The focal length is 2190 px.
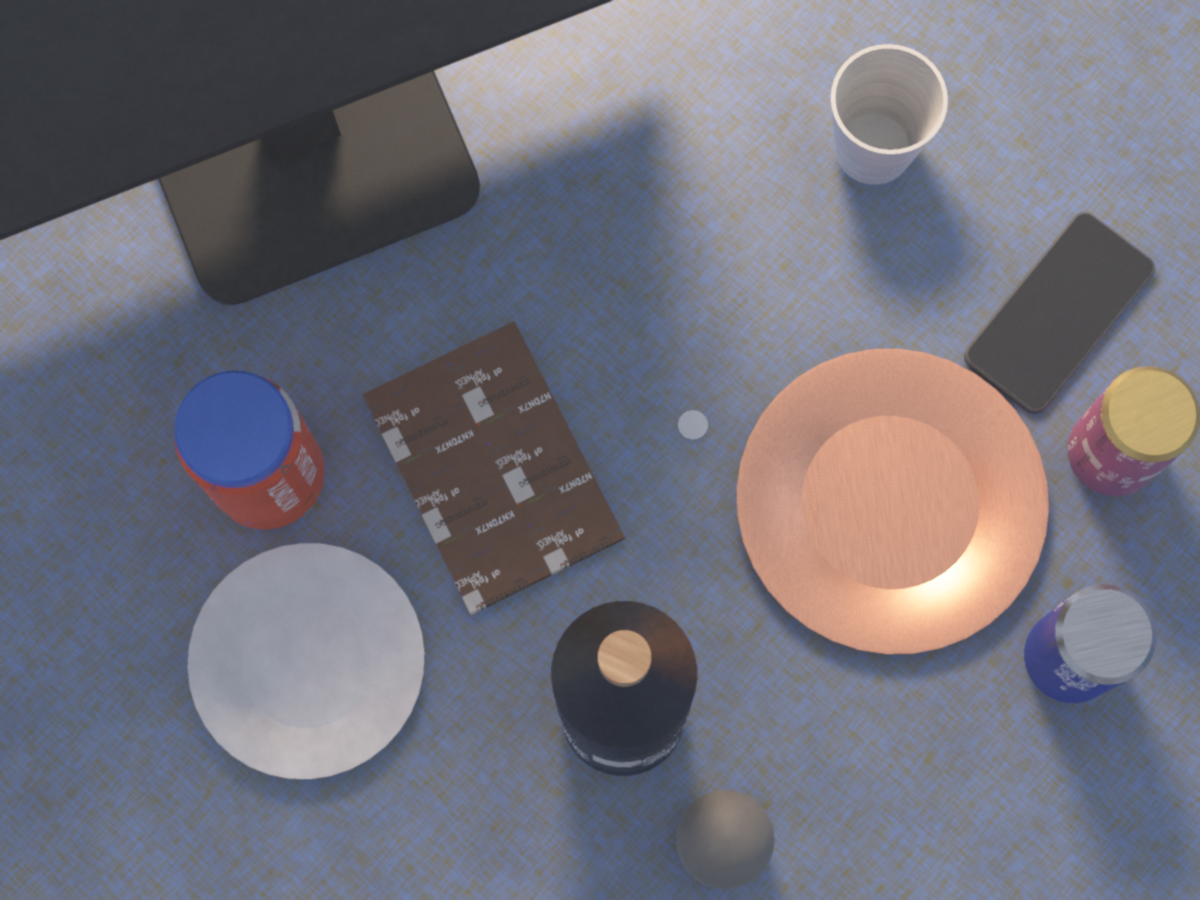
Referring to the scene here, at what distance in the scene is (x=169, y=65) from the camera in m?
1.383

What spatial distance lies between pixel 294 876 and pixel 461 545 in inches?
10.12

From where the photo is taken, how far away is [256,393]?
1.437 m

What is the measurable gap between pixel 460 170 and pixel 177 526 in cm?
33.2

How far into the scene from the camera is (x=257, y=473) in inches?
56.13

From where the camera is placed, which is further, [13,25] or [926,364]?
[926,364]

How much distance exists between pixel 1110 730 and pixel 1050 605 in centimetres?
9.6

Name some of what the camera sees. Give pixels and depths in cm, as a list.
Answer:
- book (493, 467): 156.7 cm
- monitor (234, 87): 145.1 cm

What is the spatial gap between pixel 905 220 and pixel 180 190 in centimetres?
53.5

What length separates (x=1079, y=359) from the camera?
1583mm

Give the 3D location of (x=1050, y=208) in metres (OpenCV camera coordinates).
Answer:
(0.333, -0.178, 1.617)

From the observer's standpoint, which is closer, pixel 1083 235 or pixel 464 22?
pixel 464 22

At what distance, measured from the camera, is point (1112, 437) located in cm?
145.6

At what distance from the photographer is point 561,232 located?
1616 millimetres

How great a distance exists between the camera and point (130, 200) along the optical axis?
5.328 ft

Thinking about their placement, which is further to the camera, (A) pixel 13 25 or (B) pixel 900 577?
(B) pixel 900 577

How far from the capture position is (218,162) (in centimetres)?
161.9

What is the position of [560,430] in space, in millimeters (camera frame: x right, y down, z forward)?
(-28, -14, 1572)
